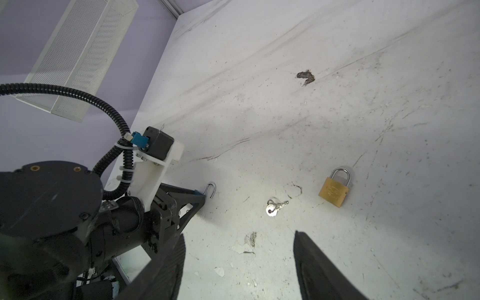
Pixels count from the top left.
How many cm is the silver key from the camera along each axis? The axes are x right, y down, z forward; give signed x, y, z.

(5.0, 8.3, 23.5)

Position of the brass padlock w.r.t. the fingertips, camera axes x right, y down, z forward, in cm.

(11.4, -0.1, 10.1)

